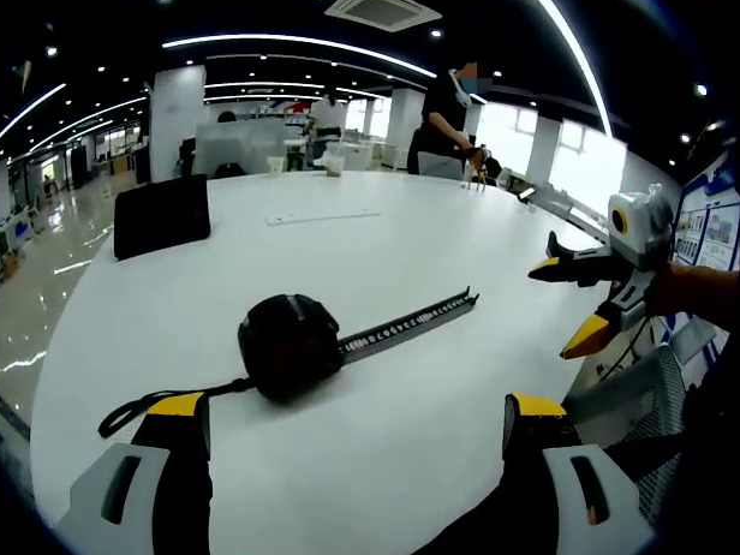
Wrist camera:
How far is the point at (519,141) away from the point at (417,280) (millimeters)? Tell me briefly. Looks like 5917 millimeters.
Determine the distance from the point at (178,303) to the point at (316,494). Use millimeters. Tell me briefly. ~301 millimeters
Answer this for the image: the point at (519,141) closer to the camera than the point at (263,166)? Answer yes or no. no
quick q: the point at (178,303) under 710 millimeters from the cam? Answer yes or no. yes
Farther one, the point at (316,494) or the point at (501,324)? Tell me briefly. Probably the point at (501,324).
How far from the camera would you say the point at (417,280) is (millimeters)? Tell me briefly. Roughly 413 millimeters.
